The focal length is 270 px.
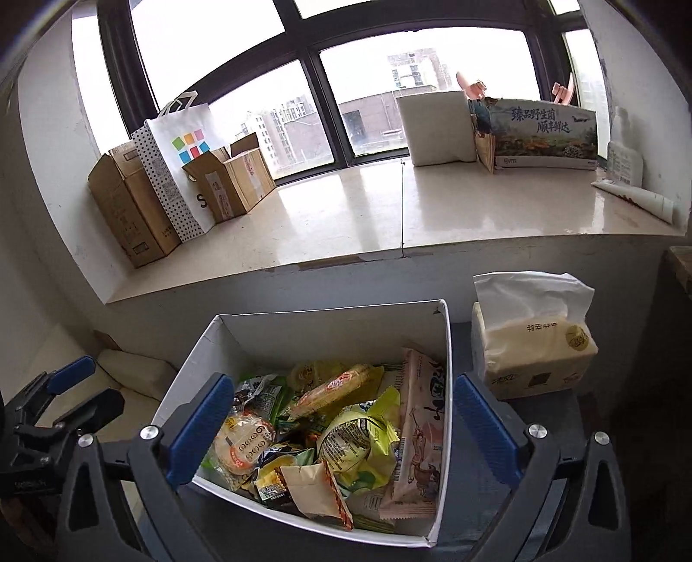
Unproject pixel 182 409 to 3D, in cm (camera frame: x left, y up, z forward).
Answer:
(5.8, -4.0, 7.8)

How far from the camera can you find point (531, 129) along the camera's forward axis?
362mm

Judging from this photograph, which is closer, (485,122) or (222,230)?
(485,122)

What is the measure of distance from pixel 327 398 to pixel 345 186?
1.602ft

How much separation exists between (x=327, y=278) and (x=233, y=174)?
0.490 metres

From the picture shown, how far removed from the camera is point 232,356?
356 millimetres

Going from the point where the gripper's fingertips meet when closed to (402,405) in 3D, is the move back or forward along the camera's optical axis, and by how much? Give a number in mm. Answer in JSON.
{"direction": "forward", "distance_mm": 106}

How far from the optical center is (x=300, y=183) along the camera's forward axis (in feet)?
2.456

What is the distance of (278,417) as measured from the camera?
28.8 centimetres

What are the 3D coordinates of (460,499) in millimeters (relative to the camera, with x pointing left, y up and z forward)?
(-117, -196, 186)

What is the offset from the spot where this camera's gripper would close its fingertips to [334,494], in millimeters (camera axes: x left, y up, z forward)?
(5, -99, 20)

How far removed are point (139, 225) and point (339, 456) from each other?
80.7 cm

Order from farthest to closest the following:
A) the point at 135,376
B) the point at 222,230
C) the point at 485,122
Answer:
the point at 135,376 → the point at 222,230 → the point at 485,122

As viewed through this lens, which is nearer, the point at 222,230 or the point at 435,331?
the point at 435,331

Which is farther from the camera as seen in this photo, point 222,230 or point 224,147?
point 224,147

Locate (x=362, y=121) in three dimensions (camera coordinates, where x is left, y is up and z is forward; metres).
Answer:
(-0.067, 0.548, 0.687)

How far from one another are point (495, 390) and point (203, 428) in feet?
0.871

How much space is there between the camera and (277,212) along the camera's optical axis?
58.6 cm

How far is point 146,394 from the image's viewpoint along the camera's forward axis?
785 millimetres

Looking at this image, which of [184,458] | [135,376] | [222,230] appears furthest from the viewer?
[135,376]

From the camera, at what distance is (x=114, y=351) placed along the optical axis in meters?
0.855

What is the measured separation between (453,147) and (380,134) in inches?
11.50

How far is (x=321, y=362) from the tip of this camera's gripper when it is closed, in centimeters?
20.9

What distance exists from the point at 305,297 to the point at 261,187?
0.530m

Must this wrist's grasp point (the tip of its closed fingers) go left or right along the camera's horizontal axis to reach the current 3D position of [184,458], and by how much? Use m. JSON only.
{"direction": "left", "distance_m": 0.052}

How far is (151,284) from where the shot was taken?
1.759 ft

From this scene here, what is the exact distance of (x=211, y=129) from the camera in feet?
2.273
